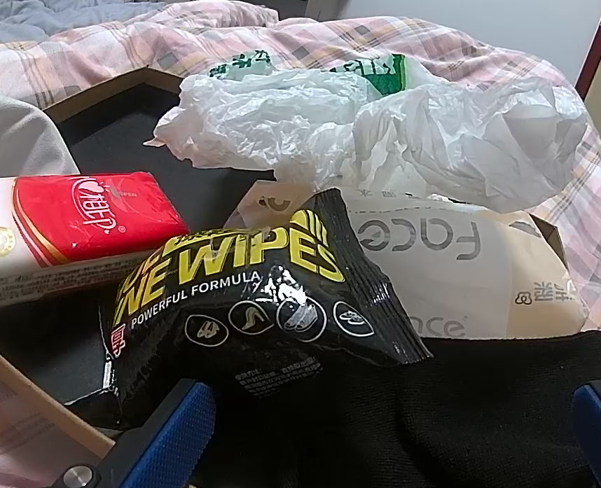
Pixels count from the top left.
Is the black pack located at (x=252, y=318) out past 0.06 m from the camera? Return a boolean.
true
Camera-to-point located at (x=427, y=451) range?
0.118 m
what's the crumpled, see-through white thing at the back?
a plastic bag
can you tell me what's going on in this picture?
a few packs and a crumpled white plastic bag are sitting in and around a shallow cardboard box with a dark inside. it's all on a bed with pink checked fabric, and there's some black cloth at the front. the blue tips of a gripper poke in at the bottom corners.
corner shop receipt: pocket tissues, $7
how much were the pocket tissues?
$7
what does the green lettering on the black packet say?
the big lettering is yellow, and it ends in 'wipes'
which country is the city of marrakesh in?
morocco
Can you tell how far the red tissue pack located at (x=63, y=234) is from the camera?
0.134 m
